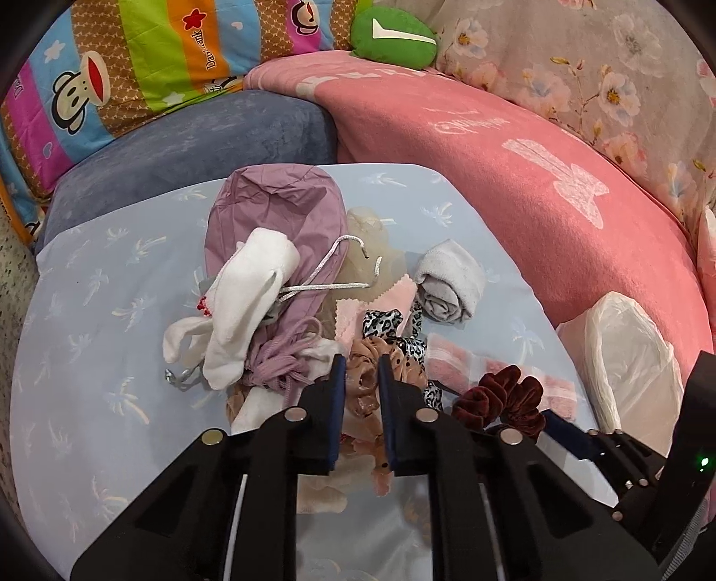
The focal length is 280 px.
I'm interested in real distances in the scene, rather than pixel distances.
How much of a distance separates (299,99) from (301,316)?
65.1cm

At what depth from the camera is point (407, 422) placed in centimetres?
7.8

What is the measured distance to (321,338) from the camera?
0.15m

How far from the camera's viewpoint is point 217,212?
0.654ft

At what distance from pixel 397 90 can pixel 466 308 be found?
0.55 meters

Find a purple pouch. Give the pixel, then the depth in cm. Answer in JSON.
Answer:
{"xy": [278, 210], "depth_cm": 20.8}

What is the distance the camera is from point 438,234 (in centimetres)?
27.9

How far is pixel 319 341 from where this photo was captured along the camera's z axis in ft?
0.48

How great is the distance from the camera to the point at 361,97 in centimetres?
45.3

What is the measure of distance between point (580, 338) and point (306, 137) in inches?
24.94

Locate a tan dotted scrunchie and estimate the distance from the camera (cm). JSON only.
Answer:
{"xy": [361, 389], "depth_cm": 11.6}

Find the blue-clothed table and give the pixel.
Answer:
[112,313]

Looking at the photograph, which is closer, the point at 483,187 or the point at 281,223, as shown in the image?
the point at 281,223

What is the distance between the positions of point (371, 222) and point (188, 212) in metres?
0.23

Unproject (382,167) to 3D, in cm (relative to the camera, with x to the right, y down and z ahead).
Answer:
(2.5, -17.3, 35.4)

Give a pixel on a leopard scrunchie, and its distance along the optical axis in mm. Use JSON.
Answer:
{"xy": [385, 322], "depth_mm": 158}

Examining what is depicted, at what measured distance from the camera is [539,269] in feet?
1.14

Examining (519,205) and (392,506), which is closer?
(392,506)

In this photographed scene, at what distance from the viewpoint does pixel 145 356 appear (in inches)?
6.53

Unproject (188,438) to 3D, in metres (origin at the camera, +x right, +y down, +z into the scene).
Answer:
(-0.120, 0.100, 0.139)

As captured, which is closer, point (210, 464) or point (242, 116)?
point (210, 464)
